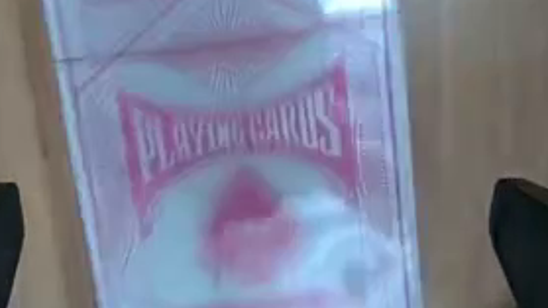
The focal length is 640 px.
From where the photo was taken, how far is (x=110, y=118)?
0.400ft

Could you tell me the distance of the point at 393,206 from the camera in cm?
13.2

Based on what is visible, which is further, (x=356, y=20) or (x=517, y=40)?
(x=517, y=40)

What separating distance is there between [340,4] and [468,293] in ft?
0.260

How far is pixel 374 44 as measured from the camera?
0.122 m

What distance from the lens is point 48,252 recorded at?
0.149 metres

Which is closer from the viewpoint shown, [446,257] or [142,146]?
[142,146]

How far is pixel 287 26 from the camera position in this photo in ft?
0.393

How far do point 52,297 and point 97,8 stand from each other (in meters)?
0.074

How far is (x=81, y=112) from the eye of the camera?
121 mm

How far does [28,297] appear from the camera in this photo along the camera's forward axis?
0.497 feet

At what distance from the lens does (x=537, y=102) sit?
14.8cm

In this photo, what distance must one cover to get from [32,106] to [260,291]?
64 millimetres

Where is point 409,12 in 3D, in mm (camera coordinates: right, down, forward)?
(29, -31, 140)

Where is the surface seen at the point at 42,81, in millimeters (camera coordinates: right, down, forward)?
(-52, -16, 138)

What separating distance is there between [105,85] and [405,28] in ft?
0.216

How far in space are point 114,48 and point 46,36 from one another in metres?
0.027

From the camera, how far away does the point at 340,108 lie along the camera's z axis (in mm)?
125

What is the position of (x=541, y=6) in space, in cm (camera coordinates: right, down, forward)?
(5.7, -3.2, 14.2)

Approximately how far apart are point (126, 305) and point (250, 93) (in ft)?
0.168
